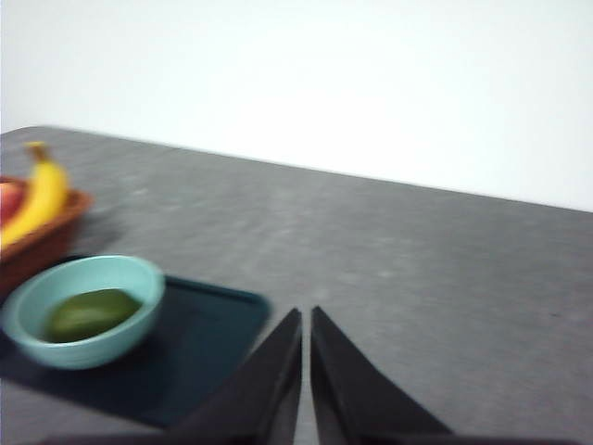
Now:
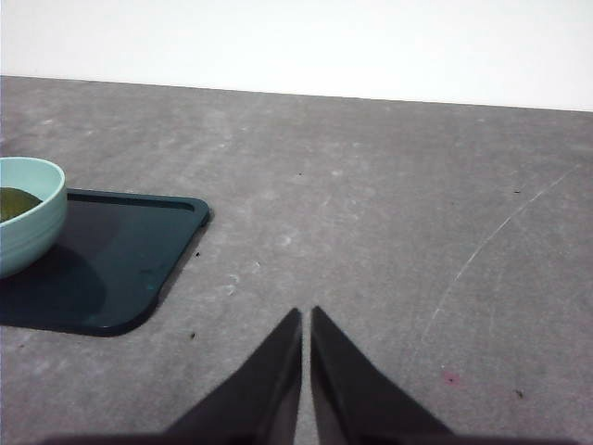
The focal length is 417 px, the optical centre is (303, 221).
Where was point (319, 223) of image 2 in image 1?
[362, 333]
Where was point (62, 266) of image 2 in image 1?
[147, 355]
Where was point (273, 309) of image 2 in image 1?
hidden
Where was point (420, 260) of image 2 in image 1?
[451, 387]
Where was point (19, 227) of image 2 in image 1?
[122, 332]
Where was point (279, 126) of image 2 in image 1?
[336, 213]
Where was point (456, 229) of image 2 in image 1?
[490, 355]
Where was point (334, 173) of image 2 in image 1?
[382, 274]
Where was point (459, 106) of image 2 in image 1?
[512, 201]
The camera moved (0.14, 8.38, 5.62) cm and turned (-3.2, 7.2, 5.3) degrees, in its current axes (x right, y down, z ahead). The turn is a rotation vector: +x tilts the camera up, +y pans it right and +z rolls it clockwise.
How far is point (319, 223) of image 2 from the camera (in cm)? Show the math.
In image 1: (362, 333)
Lens distortion: small
Corrected for the turn = (362, 333) rotated by (3.2, -7.2, -5.3) degrees = (318, 304)
Disparity in y = 304 - 223 = 81 px
Pixels from centre = 304 - 221 = 83 px
Depth = (focal length * move down - pixels from centre * move ahead) / disparity = (417 * 8.38 - 83 * 5.62) / 81 = (3494.46 - 466.46) / 81 = 3028 / 81 = 37.4 cm
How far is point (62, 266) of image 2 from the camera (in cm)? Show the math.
In image 1: (147, 355)
Lens distortion: small
Corrected for the turn = (147, 355) rotated by (3.2, -7.2, -5.3) degrees = (100, 353)
Disparity in y = 353 - 266 = 87 px
Pixels from centre = 353 - 221 = 132 px
Depth = (focal length * move down - pixels from centre * move ahead) / disparity = (417 * 8.38 - 132 * 5.62) / 87 = (3494.46 - 741.84) / 87 = 2752.62 / 87 = 31.6 cm
